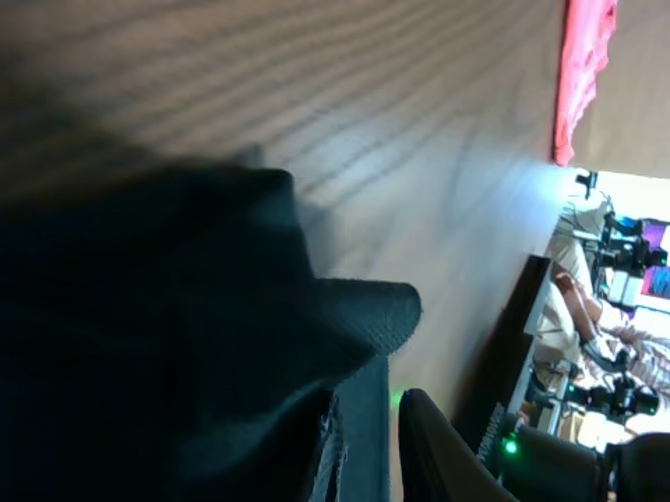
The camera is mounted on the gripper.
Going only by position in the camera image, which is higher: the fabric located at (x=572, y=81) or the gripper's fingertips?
The fabric located at (x=572, y=81) is higher in the camera image.
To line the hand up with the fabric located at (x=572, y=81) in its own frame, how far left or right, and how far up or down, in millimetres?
Move the gripper 169 millimetres to the right and 34 millimetres up.
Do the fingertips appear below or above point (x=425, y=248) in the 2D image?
The fingertips appear below point (x=425, y=248) in the 2D image.
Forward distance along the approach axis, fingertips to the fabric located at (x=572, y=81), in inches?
13.1 inches more.
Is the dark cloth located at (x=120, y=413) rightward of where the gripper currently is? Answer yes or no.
No.
